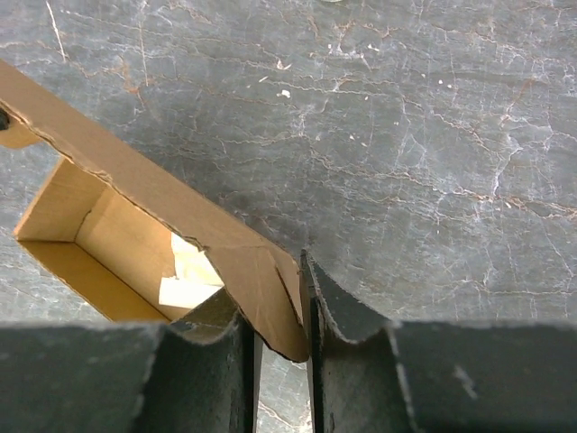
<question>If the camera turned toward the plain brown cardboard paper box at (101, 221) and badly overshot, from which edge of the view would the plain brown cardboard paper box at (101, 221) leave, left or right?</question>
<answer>right</answer>
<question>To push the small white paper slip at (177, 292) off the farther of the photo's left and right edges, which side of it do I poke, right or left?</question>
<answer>left</answer>
